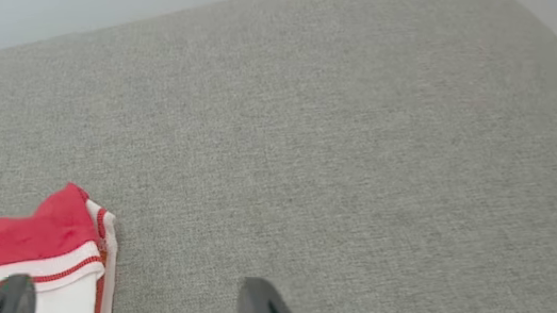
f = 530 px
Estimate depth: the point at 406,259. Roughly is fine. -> 23 cm
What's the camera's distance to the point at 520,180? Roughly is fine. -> 27 cm
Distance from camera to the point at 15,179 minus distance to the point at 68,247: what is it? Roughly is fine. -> 7 cm
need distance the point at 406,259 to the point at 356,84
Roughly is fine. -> 12 cm
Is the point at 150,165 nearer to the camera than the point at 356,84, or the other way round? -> the point at 150,165
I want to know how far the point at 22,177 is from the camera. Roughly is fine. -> 26 cm
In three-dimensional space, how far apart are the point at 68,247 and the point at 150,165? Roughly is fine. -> 8 cm
